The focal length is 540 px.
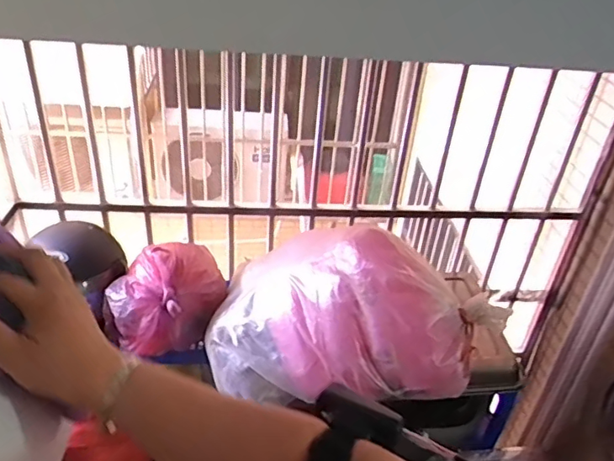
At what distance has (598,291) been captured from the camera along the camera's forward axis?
1444 millimetres

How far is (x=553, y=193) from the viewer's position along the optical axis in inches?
63.30

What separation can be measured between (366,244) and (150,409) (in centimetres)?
72.1

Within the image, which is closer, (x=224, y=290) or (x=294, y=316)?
(x=294, y=316)

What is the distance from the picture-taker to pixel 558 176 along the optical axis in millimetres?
1581

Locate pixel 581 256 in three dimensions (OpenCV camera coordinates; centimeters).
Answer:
(73.7, 6.9, 145.2)

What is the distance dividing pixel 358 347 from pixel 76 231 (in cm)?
71.8

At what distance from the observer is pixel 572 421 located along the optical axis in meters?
1.40

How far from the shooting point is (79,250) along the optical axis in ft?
4.20

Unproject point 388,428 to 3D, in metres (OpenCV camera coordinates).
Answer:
(0.063, 0.153, 0.418)

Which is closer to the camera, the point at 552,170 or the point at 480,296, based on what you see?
the point at 480,296

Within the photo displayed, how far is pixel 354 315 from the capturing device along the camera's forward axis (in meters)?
1.07

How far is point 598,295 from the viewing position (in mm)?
1454

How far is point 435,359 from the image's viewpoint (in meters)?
1.02

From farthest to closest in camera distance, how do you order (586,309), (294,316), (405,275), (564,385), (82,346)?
(564,385), (586,309), (294,316), (405,275), (82,346)

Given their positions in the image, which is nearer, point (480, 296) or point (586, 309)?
point (480, 296)

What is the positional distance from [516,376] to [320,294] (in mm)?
515

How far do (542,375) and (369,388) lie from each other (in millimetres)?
849

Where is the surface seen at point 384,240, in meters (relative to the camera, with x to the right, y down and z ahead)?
(0.153, 0.019, 1.061)

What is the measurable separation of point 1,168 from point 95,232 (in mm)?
276

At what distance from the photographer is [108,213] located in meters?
1.44

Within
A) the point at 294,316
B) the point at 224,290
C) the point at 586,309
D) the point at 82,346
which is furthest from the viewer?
the point at 586,309

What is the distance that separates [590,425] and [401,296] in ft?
2.43
